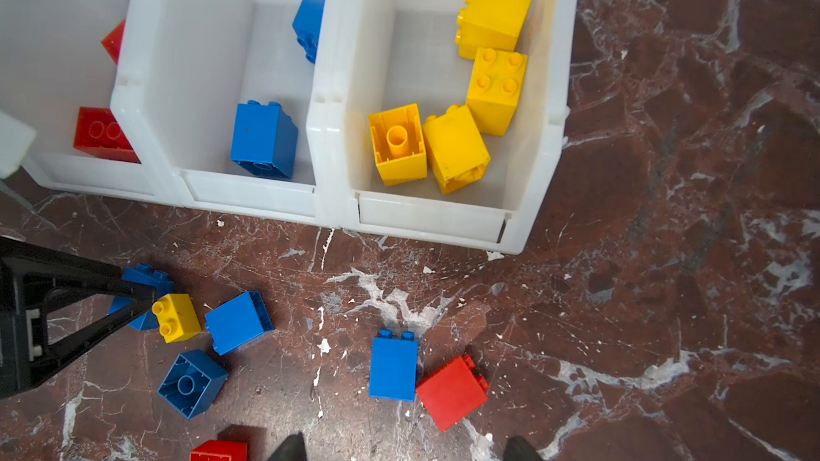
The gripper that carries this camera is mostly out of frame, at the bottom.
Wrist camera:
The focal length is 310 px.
> Compute the lateral displacement of the red brick at x=451, y=392 from the center of the fingertips. A rough figure will do.
0.03 m right.
> Compute the distance between the fingertips and the blue brick at x=394, y=368. A rough figure will do.
0.12 m.
> Robot, how far forward along the tool axis is the red brick at x=451, y=392 from your fingertips? A rough figure will do.
0.09 m.
> Determine whether the small yellow brick at x=176, y=317 is within 0.1 m of the end-effector fingertips.
No.
